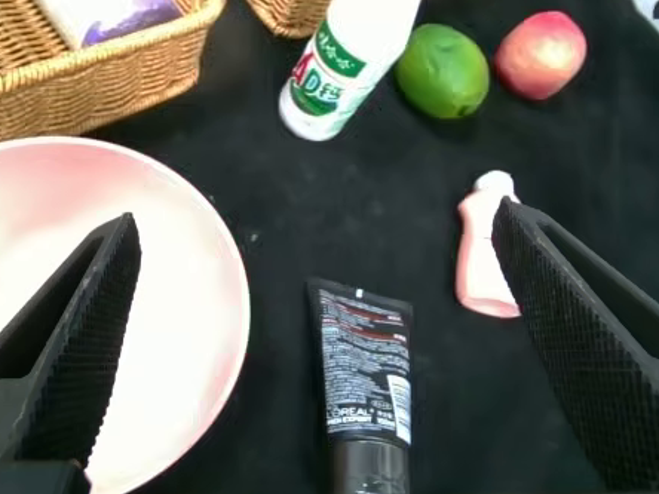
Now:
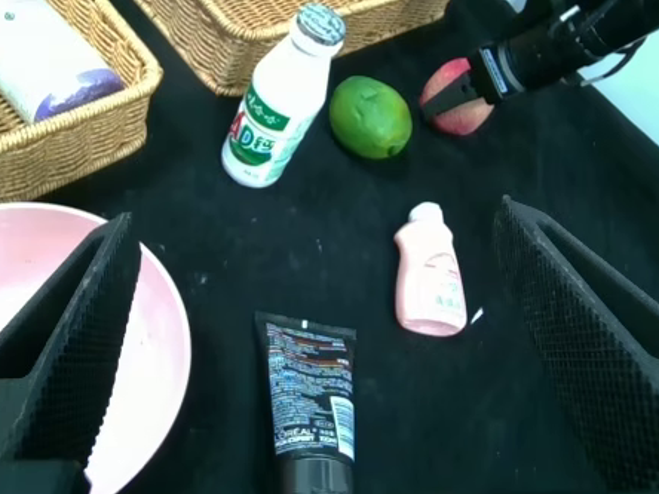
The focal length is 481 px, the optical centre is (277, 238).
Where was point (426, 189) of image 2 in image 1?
[496, 155]
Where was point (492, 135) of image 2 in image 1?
[568, 102]
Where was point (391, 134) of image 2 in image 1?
[465, 91]
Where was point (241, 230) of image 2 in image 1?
[296, 186]
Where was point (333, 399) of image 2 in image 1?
[390, 378]
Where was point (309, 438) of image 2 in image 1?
[366, 419]
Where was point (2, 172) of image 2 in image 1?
[45, 103]
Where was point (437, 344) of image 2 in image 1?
[496, 326]
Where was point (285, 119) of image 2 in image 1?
[361, 64]
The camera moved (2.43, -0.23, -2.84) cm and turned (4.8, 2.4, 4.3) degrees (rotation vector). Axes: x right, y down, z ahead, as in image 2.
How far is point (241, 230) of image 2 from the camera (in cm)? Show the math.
In image 1: (296, 186)
Lens distortion: small
Corrected for the turn = (296, 186) rotated by (-4.8, -2.4, -4.3) degrees = (273, 226)
Disparity in x = 273 − 241 = 32 px
Pixels from centre = 273 − 277 = -4 px
Depth = (focal length × move right − pixels from centre × move ahead) / disparity = (481 × 2.43 − (-4) × (-2.84)) / 32 = (1168.83 − 11.36) / 32 = 1157.47 / 32 = 36.2 cm
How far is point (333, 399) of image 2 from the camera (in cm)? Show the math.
In image 1: (390, 378)
Lens distortion: small
Corrected for the turn = (390, 378) rotated by (-4.8, -2.4, -4.3) degrees = (384, 413)
Disparity in x = 384 − 333 = 51 px
Pixels from centre = 384 − 277 = 107 px
Depth = (focal length × move right − pixels from centre × move ahead) / disparity = (481 × 2.43 − 107 × (-2.84)) / 51 = (1168.83 − (-303.88)) / 51 = 1472.71 / 51 = 28.9 cm
